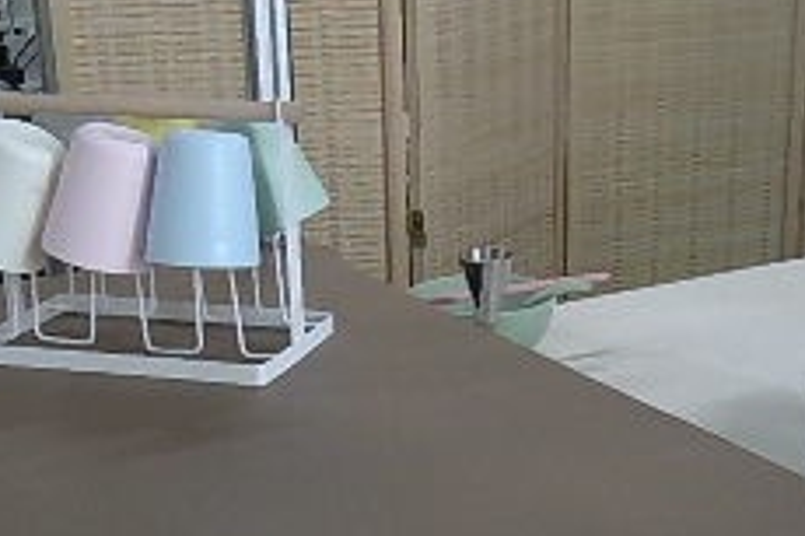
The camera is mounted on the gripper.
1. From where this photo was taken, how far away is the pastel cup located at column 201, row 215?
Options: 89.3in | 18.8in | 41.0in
41.0in
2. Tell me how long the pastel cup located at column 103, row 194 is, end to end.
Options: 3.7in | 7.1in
3.7in
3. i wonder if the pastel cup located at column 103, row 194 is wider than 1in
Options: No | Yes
Yes
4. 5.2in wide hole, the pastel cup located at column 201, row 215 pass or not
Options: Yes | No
Yes
